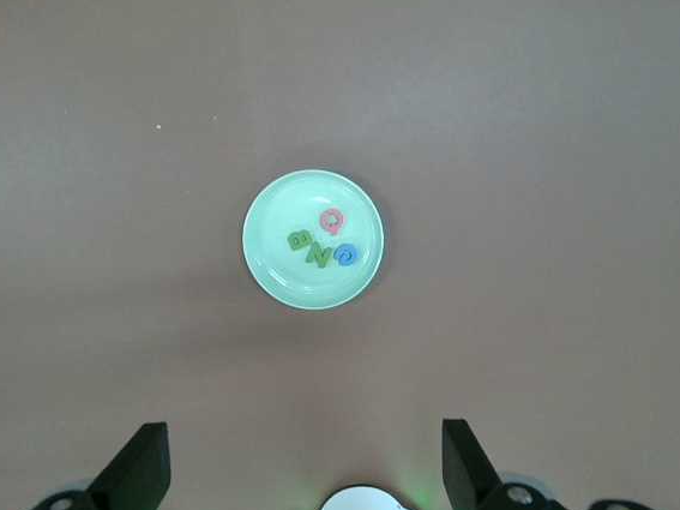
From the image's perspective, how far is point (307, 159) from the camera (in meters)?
0.660

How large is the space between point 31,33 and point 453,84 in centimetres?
58.7

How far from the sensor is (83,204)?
0.674 m

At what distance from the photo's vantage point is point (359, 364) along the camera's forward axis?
711 mm

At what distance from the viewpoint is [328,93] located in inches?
25.35

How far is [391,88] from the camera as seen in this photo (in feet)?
2.107

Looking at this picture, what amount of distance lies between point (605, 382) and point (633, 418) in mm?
79

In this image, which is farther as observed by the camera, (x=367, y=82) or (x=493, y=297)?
(x=493, y=297)

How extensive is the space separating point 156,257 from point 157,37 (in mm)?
307

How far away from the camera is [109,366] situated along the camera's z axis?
71.7cm

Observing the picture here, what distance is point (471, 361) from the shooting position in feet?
2.324

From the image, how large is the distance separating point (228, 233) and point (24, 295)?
33.4 cm

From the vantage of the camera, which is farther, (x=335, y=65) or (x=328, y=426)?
(x=328, y=426)

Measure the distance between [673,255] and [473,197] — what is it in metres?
0.309

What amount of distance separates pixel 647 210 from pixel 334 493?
0.646 metres

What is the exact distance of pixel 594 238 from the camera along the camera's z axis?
2.211 ft

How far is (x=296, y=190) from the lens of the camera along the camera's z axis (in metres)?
0.662

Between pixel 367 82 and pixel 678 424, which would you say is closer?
pixel 367 82

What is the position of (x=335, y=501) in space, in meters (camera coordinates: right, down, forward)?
(-0.008, 0.393, 0.732)

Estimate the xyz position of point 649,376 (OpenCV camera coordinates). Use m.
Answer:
(0.476, 0.186, 0.709)

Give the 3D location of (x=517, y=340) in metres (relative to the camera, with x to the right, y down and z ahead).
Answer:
(0.269, 0.129, 0.702)
